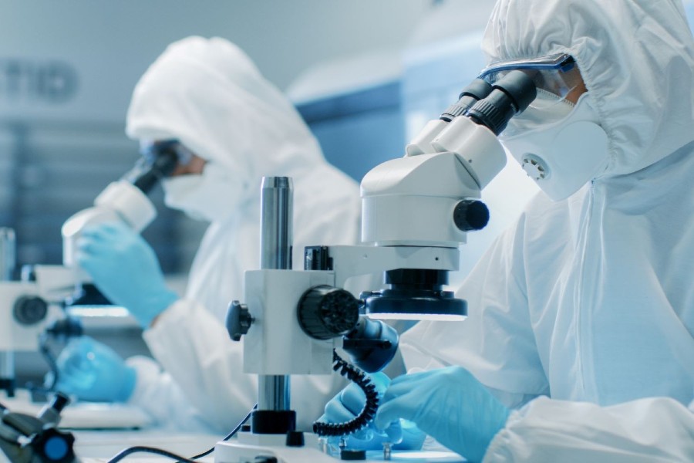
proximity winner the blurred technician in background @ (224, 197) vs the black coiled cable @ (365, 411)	The black coiled cable
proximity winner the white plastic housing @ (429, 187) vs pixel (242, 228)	The white plastic housing @ (429, 187)
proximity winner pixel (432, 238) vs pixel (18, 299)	Pixel (432, 238)
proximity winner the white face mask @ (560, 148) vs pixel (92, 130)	The white face mask @ (560, 148)
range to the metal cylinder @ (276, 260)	1.33 m
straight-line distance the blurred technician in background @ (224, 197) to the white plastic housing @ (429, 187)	1.19 m
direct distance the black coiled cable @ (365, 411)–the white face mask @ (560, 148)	0.36 m
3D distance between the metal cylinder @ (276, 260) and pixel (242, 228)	1.11 m
